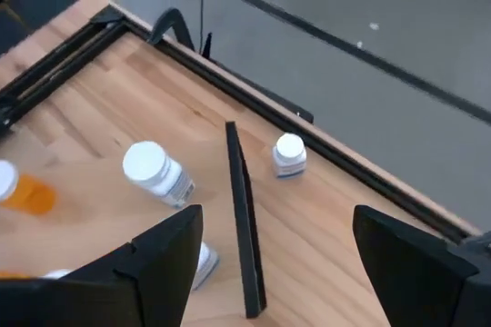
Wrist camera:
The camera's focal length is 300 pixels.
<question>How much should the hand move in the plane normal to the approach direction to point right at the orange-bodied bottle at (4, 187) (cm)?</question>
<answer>25.4 cm left, then 6.5 cm down</answer>
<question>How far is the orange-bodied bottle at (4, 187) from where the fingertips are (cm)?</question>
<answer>30.9 cm</answer>
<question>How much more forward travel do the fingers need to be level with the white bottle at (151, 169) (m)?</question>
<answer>0.147 m</answer>
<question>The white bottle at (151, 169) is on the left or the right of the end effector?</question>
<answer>Left</answer>
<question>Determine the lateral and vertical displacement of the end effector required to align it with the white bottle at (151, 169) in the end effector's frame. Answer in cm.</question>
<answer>10.1 cm left, then 4.0 cm down</answer>
